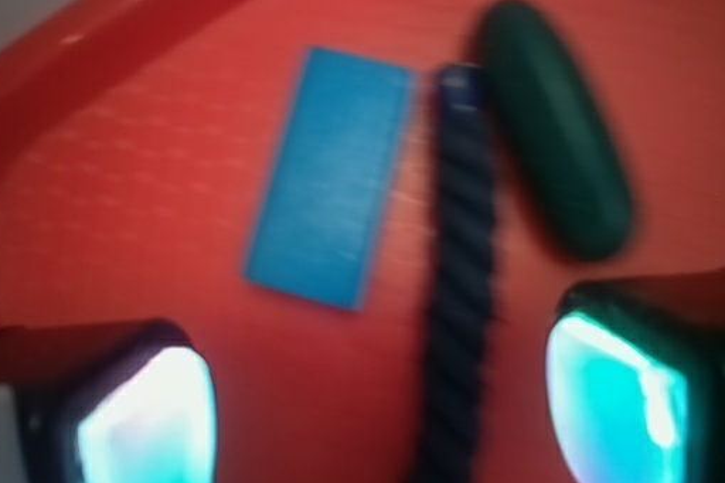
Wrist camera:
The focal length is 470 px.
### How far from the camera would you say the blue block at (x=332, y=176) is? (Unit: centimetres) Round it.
12 cm

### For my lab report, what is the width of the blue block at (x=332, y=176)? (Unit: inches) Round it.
1 in

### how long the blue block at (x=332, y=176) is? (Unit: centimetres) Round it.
6 cm

